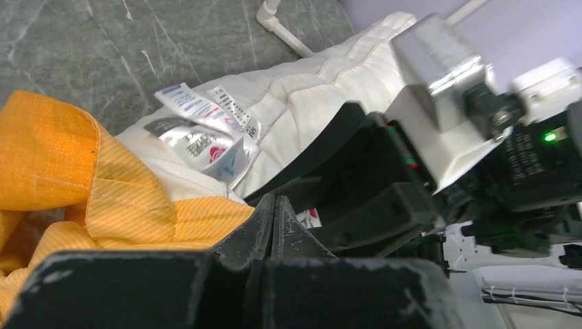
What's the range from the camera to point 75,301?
about 1.2 in
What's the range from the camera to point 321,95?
about 13.8 in
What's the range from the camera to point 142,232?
about 7.4 in
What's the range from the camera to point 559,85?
about 4.7 in
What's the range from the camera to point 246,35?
about 25.7 in
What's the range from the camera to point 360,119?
about 6.6 in
